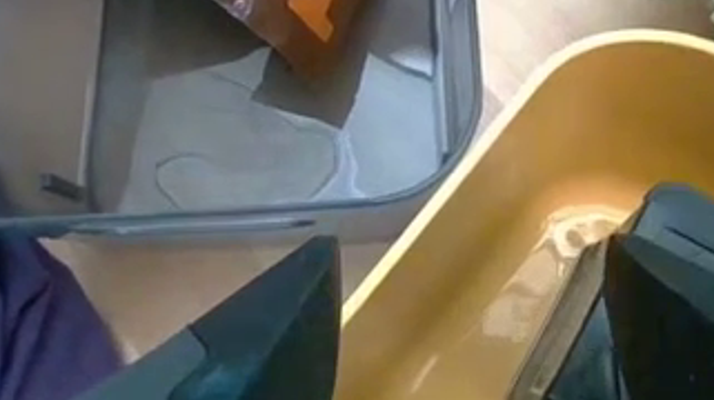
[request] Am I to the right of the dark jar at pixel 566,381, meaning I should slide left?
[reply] no
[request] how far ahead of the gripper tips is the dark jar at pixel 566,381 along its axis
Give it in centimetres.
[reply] 1.7 centimetres
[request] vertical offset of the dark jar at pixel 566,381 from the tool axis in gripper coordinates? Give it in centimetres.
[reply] down 3.5 centimetres
